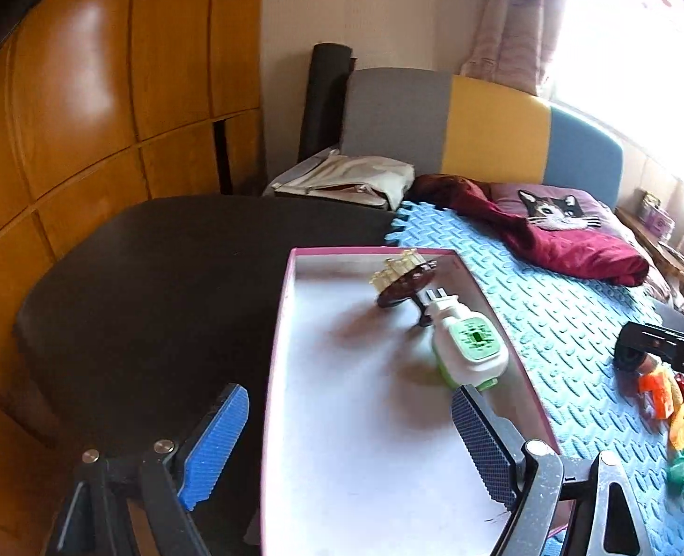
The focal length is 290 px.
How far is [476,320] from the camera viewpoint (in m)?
0.20

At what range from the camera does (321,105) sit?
1.00 m

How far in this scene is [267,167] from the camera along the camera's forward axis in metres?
1.42

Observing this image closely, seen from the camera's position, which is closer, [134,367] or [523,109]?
[134,367]

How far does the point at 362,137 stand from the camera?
0.96 meters

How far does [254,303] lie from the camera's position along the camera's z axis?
30.1 cm

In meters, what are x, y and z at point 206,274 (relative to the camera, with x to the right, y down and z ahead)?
(-0.179, -0.008, 0.349)

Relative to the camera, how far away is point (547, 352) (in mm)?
231

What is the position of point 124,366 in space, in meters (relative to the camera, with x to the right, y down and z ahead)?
(-0.227, 0.085, 0.224)

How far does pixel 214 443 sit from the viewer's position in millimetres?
72

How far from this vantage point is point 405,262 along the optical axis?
0.24 m

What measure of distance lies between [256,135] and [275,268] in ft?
3.90

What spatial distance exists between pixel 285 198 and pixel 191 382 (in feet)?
1.39

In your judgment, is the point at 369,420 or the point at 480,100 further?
the point at 480,100

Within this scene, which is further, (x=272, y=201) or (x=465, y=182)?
(x=465, y=182)

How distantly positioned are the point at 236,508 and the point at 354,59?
136.8cm

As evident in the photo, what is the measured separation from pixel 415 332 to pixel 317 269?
0.13 meters

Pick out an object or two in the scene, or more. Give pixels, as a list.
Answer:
- white bag [352, 176]
